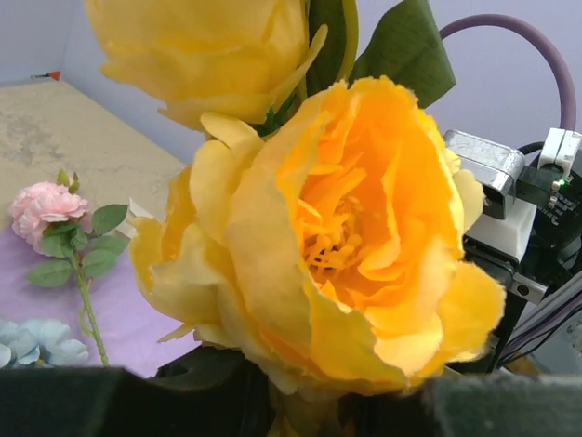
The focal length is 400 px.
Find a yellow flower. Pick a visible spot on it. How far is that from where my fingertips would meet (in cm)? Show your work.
Where the fingertips would meet: at (319, 292), depth ≈ 14.8 cm
Yellow flower: at (355, 321), depth ≈ 6.3 cm
Forward = object depth - fingertip depth = 6.3 - 14.8 = -8.5 cm
Right of the fingertips ≈ 1.0 cm
Down from the fingertips ≈ -0.9 cm
Total distance = √(forward² + right² + down²) = √((-8.5)² + 1.0² + (-0.9)²) = 8.6 cm
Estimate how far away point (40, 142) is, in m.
0.610
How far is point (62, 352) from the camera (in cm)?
38.8
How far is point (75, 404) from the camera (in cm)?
3.2
